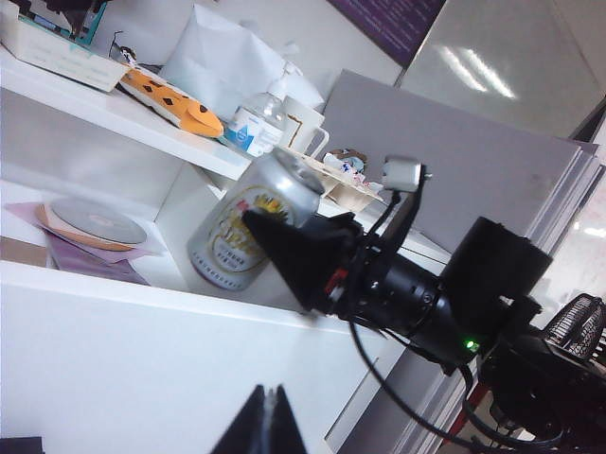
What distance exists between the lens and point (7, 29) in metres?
0.46

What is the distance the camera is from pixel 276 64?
2.674ft

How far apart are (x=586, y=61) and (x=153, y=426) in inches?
83.81

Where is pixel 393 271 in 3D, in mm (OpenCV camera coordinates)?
(58, 31, 303)

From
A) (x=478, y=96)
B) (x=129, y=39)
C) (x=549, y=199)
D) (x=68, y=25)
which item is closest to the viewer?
(x=68, y=25)

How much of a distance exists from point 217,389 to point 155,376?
0.05 meters

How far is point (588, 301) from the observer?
3.733 feet

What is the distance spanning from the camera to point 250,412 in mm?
87

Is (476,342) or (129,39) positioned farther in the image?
(129,39)

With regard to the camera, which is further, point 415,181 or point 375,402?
point 375,402

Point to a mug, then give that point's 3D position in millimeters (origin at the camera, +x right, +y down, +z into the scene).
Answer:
[301, 126], at (-17, -182, 765)

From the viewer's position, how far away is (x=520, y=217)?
912 mm

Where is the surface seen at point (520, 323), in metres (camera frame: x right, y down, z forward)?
(0.147, 0.067, 0.303)

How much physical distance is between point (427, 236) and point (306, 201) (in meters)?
0.80

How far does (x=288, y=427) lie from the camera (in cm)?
8.2

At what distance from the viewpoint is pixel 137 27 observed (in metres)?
1.04

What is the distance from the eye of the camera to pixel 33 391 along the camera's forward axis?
201 millimetres

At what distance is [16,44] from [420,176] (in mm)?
451
